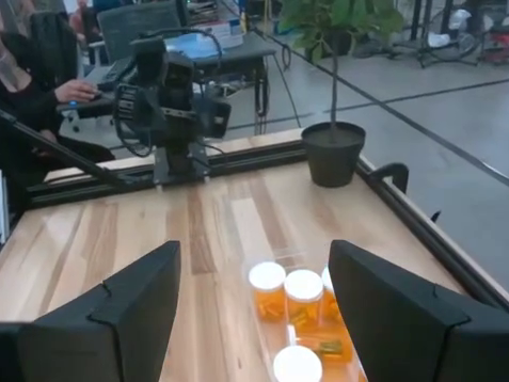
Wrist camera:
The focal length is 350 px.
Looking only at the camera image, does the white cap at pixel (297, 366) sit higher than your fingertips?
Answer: No.
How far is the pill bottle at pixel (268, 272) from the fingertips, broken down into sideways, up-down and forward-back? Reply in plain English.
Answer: Relative to the gripper's fingertips, the pill bottle at pixel (268, 272) is positioned 4.5 centimetres to the right, 18.7 centimetres down and 27.4 centimetres forward.
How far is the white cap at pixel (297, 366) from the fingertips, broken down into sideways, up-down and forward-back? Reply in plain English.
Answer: Relative to the gripper's fingertips, the white cap at pixel (297, 366) is positioned 5.9 centimetres to the right, 21.1 centimetres down and 15.2 centimetres forward.
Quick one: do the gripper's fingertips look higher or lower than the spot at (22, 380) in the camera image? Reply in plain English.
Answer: In the camera image, the gripper's fingertips appear higher than the spot at (22, 380).
